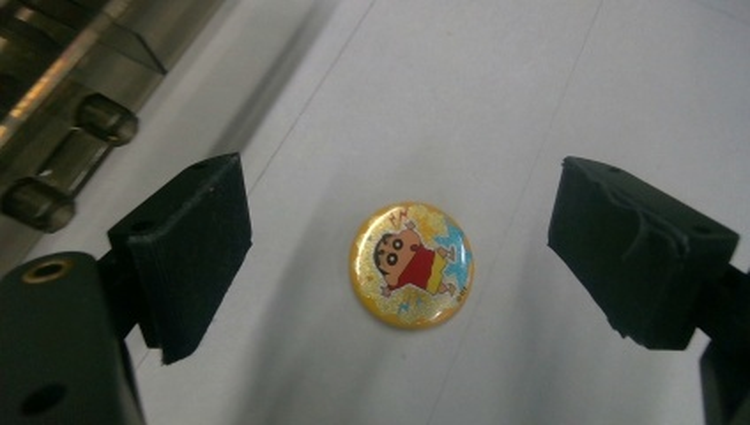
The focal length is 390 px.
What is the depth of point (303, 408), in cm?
12.3
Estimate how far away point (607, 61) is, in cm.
16.9
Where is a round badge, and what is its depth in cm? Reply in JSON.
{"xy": [413, 259], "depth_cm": 13.2}
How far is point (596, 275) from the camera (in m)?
0.083
